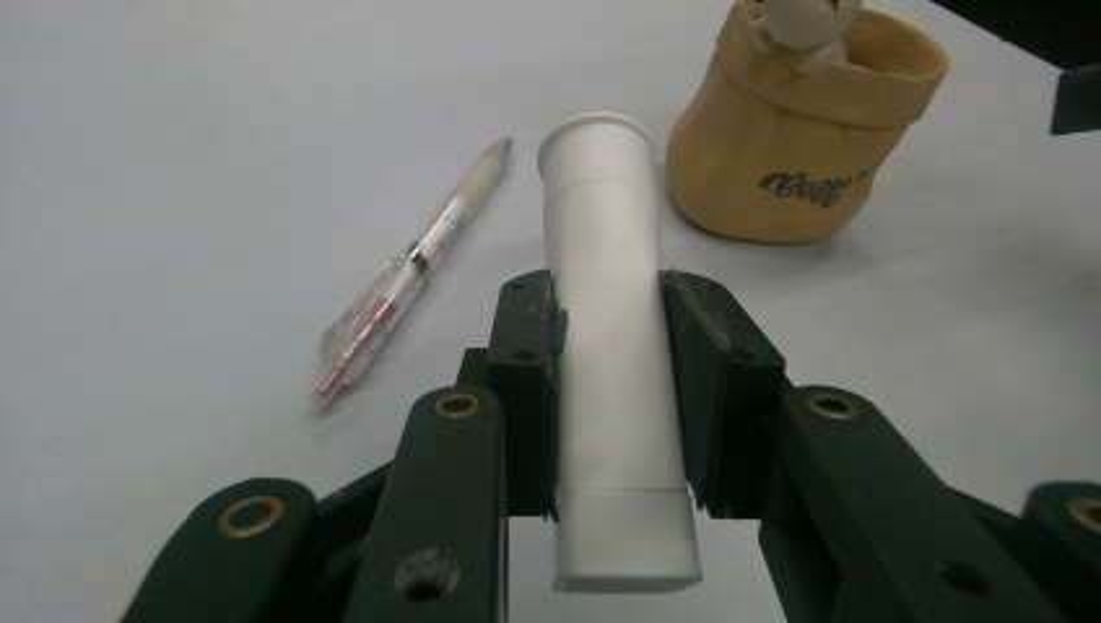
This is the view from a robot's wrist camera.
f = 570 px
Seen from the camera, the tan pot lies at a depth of 20.3 cm.
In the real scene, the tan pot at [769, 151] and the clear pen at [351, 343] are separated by 15.7 cm, point to point.
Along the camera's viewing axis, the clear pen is 16.5 cm out.
